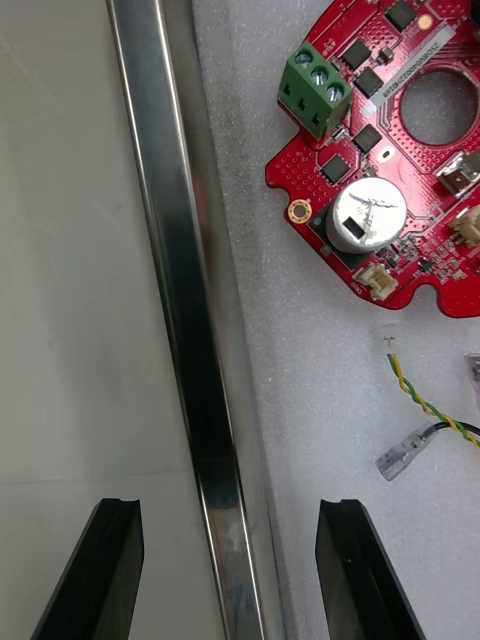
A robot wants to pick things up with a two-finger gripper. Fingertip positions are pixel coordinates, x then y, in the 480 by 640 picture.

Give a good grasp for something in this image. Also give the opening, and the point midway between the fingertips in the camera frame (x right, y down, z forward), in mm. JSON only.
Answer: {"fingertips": [[266, 142], [365, 39]], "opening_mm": 32, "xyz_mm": [20, -55, 96]}

